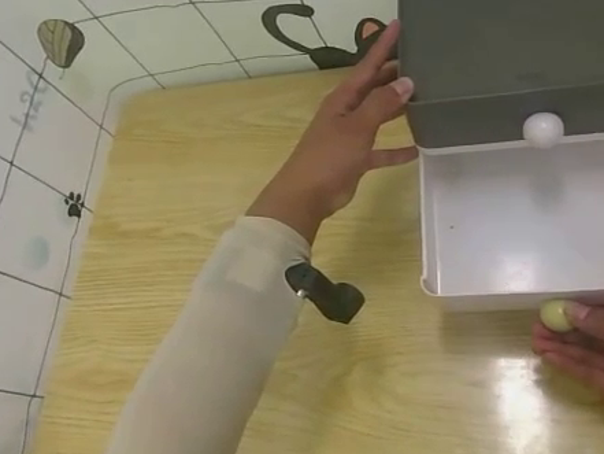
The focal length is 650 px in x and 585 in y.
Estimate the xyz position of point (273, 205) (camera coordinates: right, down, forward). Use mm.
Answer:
(-20, -17, 467)

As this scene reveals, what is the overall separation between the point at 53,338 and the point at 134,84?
362 millimetres

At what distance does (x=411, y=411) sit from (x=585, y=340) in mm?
168

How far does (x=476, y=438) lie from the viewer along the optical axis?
0.541 m

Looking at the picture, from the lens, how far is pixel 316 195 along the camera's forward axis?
0.470 m

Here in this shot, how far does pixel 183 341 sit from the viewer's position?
0.418m

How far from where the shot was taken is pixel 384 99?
0.459m

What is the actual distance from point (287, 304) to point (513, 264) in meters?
0.206

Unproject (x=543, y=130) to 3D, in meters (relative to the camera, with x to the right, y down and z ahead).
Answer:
(0.172, -0.077, 0.455)

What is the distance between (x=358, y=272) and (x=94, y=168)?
1.212 feet

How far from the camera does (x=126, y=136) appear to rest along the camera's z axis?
0.830 m

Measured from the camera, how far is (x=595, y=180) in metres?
0.529

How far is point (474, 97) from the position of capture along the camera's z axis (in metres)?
0.471

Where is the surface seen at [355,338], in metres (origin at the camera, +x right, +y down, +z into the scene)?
(0.051, 0.117, 0.617)

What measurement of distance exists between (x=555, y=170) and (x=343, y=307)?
0.228m

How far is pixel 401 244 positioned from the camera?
0.654 metres

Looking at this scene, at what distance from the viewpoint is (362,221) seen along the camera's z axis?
675 mm
